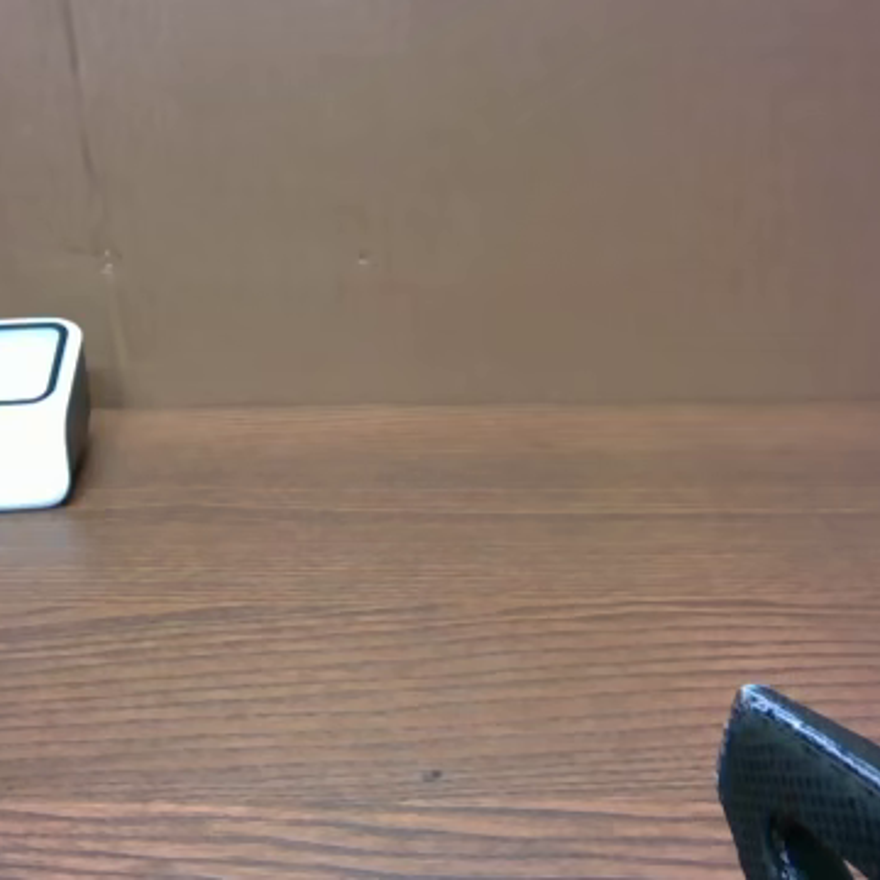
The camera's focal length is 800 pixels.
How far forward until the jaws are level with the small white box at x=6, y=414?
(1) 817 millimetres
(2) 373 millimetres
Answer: (2)
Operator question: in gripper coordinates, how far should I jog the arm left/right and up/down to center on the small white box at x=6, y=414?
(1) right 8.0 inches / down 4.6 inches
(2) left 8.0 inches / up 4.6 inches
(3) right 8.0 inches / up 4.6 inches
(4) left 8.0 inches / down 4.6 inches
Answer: (4)
